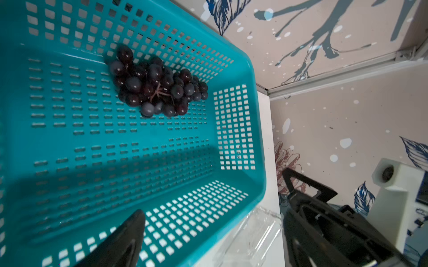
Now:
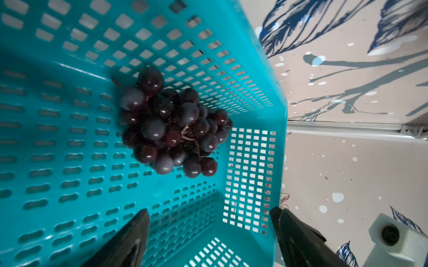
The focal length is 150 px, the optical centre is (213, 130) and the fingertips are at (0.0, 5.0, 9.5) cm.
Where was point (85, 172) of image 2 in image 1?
[101, 118]
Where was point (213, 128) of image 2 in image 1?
[179, 81]
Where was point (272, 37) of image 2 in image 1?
[219, 7]
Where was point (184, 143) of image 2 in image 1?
[162, 97]
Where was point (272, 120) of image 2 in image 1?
[240, 75]
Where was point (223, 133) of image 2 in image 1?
[191, 86]
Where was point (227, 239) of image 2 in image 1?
[225, 180]
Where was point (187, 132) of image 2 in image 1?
[162, 88]
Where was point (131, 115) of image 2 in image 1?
[120, 80]
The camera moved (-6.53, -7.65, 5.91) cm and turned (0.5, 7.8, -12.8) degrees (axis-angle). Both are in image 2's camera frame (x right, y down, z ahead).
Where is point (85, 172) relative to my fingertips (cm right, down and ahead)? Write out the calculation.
In image 1: (101, 118)
Lens distortion: small
Corrected for the turn = (101, 118) rotated by (-0.5, -7.8, 12.8) degrees = (72, 88)
Shift in y = 88 − 172 = -84 px
Pixels from centre = 88 − 130 = -42 px
Depth = (focal length × move down − pixels from centre × move ahead) / shift = (150 × (-7.65) − (-42) × 5.91) / (-84) = (-1147.5 − (-248.22)) / (-84) = -899.28 / (-84) = 10.7 cm
Right of the camera ≈ -9.1 cm
Down from the camera ≈ 2.8 cm
From the fingertips = (right, down, depth) − fingertips = (-9.1, 2.8, 10.7) − (0.0, 5.0, 9.5) = (-9.1, -2.2, 1.2) cm
Would the fingertips close on that exact spot? no
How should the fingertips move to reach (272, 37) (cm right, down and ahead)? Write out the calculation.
In image 1: (219, 7)
Lens distortion: small
Corrected for the turn = (219, 7) rotated by (-0.5, -7.8, 12.8) degrees = (225, 12)
Shift in x = 225 − 272 = -47 px
Pixels from centre = 225 − 213 = 12 px
Depth = (focal length × move right − pixels from centre × move ahead) / shift = (150 × (-6.53) − 12 × 5.91) / (-47) = (-979.5 − 70.92) / (-47) = -1050.42 / (-47) = 22.3 cm
Right of the camera ≈ 8.8 cm
Down from the camera ≈ -13.0 cm
From the fingertips = (right, down, depth) − fingertips = (8.8, -13.0, 22.3) − (0.0, 5.0, 9.5) = (8.8, -18.0, 12.8) cm
Would the fingertips close on that exact spot? no
